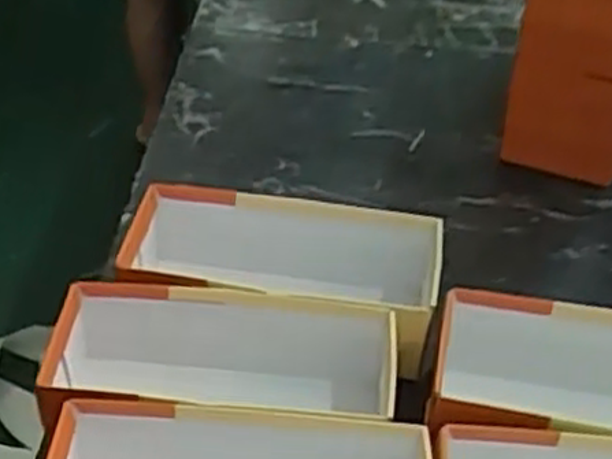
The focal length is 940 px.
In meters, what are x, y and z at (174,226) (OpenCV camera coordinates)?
(-0.131, -0.002, 0.938)

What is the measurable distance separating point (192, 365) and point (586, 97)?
514 millimetres

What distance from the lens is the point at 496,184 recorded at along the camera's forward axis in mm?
1118

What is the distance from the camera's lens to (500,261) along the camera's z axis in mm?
1039

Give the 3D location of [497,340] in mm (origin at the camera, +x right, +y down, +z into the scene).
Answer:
(165, 98, 835)

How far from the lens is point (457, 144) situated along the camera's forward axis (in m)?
1.18

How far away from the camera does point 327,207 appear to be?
0.91 meters

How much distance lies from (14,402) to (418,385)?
1.23m

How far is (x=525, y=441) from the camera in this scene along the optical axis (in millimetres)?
707

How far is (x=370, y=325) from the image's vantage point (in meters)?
0.81

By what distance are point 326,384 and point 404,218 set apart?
169mm

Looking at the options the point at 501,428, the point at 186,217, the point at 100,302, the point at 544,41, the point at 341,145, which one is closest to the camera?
the point at 501,428

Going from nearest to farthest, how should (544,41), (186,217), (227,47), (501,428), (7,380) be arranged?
(501,428) → (186,217) → (544,41) → (227,47) → (7,380)

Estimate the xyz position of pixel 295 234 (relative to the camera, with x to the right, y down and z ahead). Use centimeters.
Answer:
(-1.2, 0.6, 92.6)

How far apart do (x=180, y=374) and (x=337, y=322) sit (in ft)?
0.54

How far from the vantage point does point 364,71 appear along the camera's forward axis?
50.26 inches

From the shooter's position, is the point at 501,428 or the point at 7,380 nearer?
the point at 501,428

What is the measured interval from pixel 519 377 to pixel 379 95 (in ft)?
1.71

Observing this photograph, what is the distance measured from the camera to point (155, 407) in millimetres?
708

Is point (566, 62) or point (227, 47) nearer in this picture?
point (566, 62)

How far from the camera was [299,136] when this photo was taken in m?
1.20

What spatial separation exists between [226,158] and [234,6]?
0.44 meters

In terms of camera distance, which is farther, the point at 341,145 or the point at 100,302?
the point at 341,145
